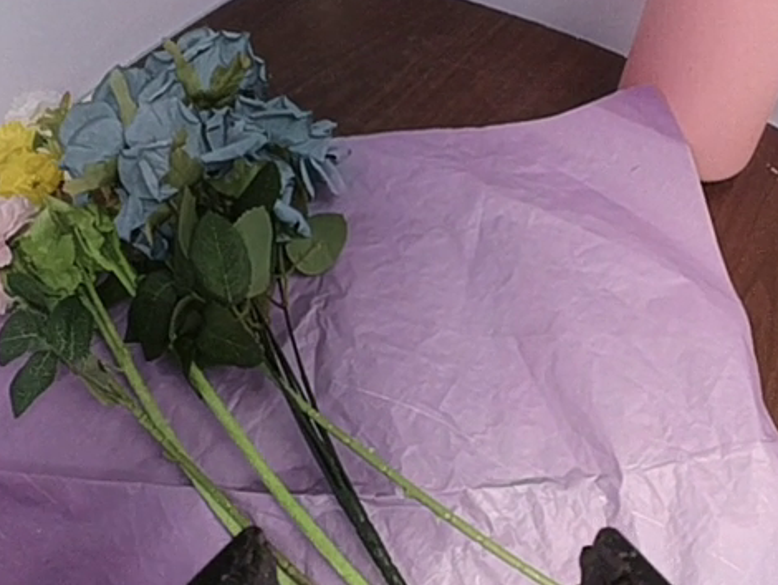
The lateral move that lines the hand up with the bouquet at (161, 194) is 149 millimeters to the left.
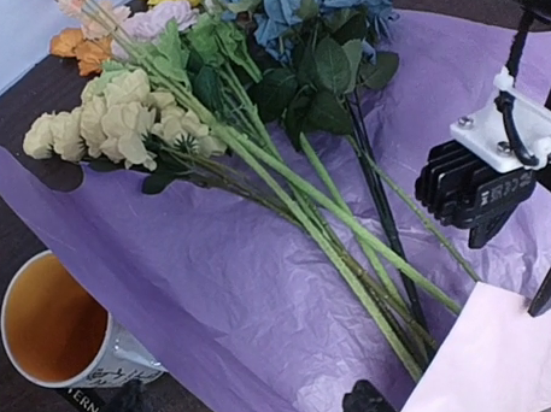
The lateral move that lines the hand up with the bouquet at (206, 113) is 35 millimeters to the left.
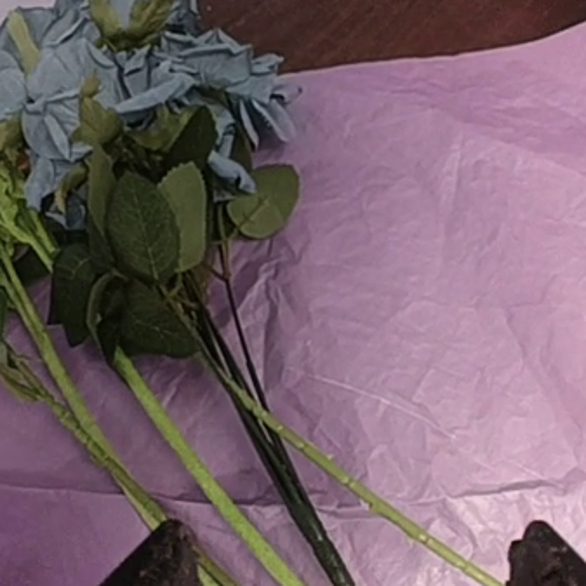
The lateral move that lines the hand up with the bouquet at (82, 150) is 127 millimeters to the left.
